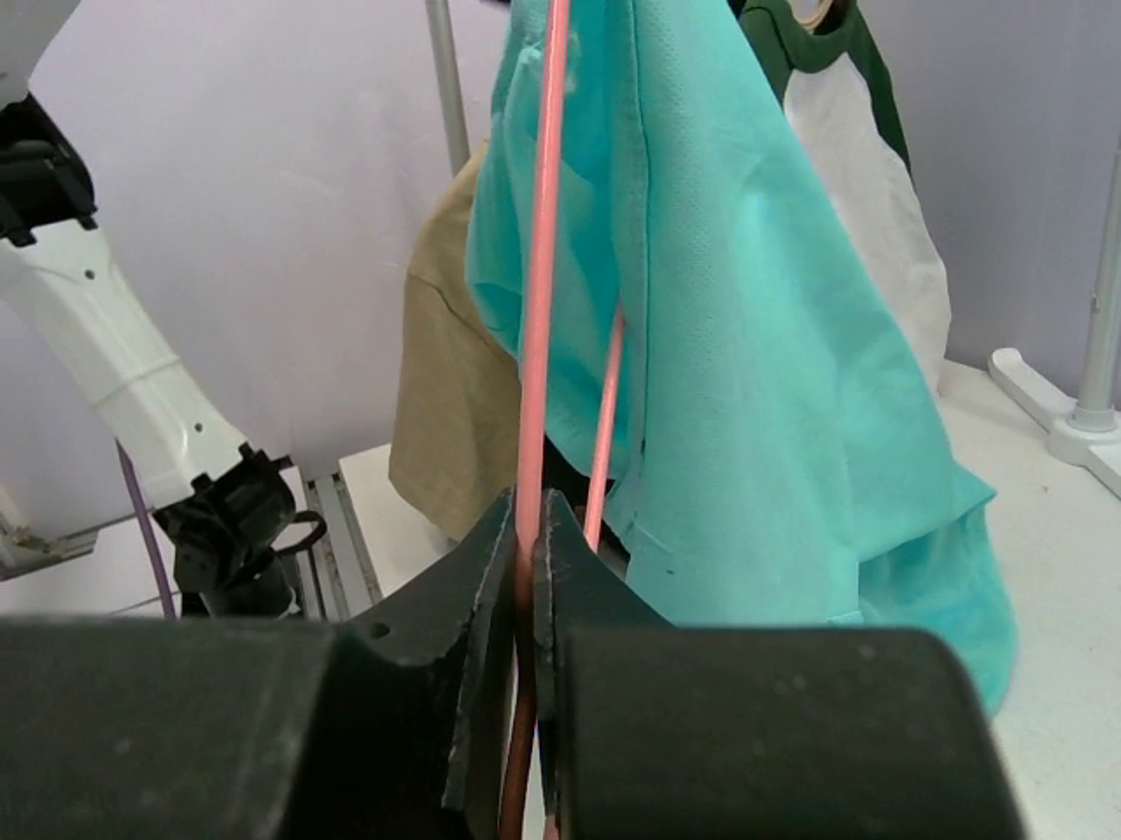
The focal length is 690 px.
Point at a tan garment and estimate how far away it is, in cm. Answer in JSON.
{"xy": [452, 455], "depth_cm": 52.6}
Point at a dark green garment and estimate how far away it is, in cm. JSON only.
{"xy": [783, 48], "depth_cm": 45.7}
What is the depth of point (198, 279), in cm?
73.6
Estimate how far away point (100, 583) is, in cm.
67.2
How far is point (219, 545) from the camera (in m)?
0.484
